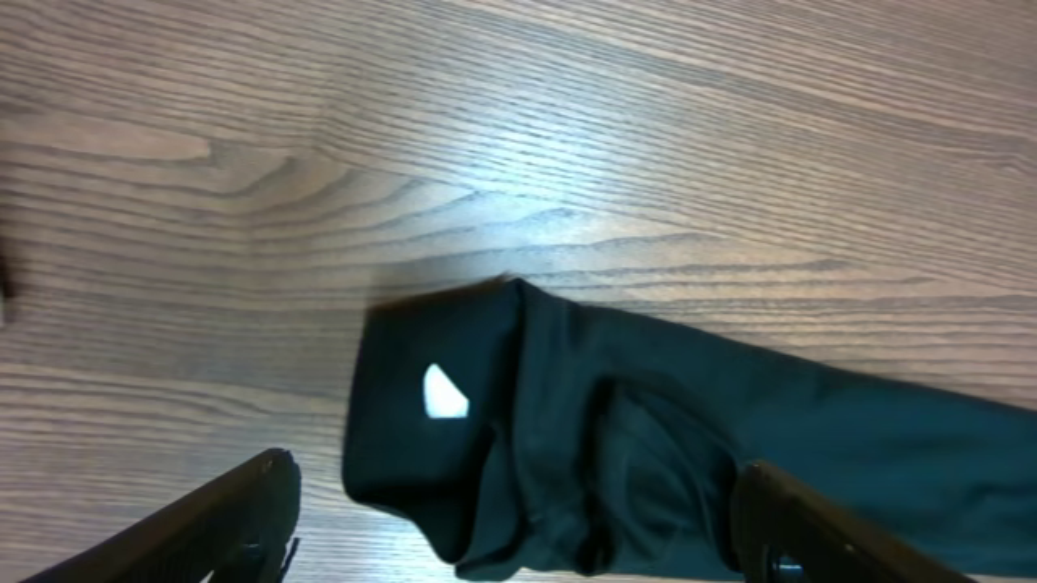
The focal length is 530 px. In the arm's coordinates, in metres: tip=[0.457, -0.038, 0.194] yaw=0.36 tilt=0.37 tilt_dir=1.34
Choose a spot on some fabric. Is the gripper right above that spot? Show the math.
Fabric: pixel (574, 480)
Where the gripper would land: (442, 301)
Gap right in the image ≈ 0.076 m
Gap up in the image ≈ -0.109 m
Image right, in the arm's axes = (cos(yaw), sin(yaw)) = (cos(0.36), sin(0.36)) = (0.936, 0.352)
Image up, in the arm's axes = (-sin(yaw), cos(yaw)) = (-0.352, 0.936)
Move = gap right * image right + gap up * image up = 0.076 * (0.936, 0.352) + (-0.109) * (-0.352, 0.936) = (0.110, -0.075) m
Goal = tip + move = (0.457, -0.038) + (0.110, -0.075) = (0.567, -0.113) m
Length of the move = sqrt(0.110^2 + (-0.075)^2) = 0.133 m
Lined up (within 0.02 m)? 0.133 >= 0.02, so no
